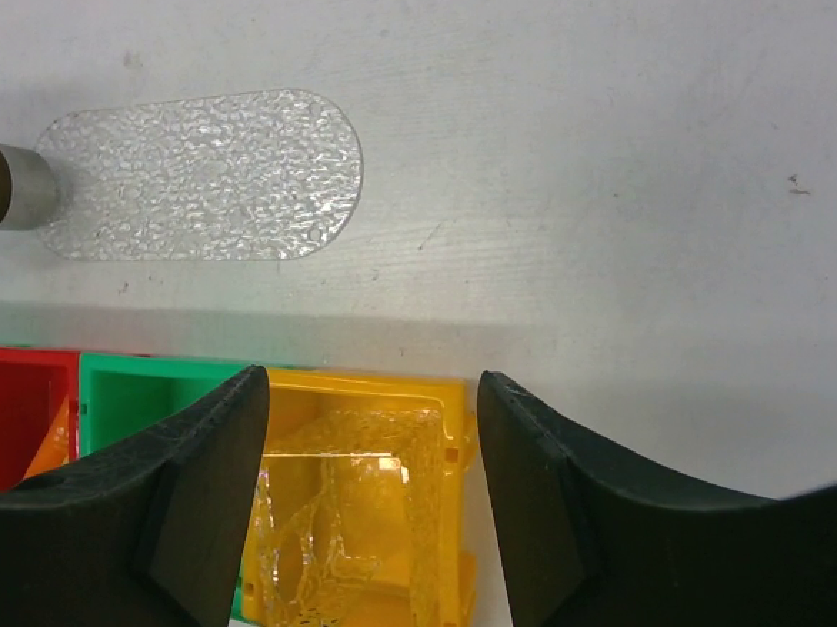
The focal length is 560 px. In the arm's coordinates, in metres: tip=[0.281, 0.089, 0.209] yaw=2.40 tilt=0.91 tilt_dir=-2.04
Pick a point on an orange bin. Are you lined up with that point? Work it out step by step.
Orange bin: pixel (353, 563)
Where the gripper would land, going straight down: (484, 340)
Gap right in the image ≈ -0.084 m
Gap up in the image ≈ -0.149 m
Image right, in the arm's axes = (cos(yaw), sin(yaw)) = (cos(2.40), sin(2.40)) = (-0.737, 0.675)
Image up, in the arm's axes = (-sin(yaw), cos(yaw)) = (-0.675, -0.737)
Move = gap right × image right + gap up × image up = -0.084 × (-0.737, 0.675) + (-0.149) × (-0.675, -0.737) = (0.162, 0.053) m
Goal = tip + move = (0.281, 0.089) + (0.162, 0.053) = (0.443, 0.142) m
Distance to move = √(0.162² + 0.053²) = 0.170 m
Lined up (within 0.02 m)? 0.170 ≥ 0.02, so no
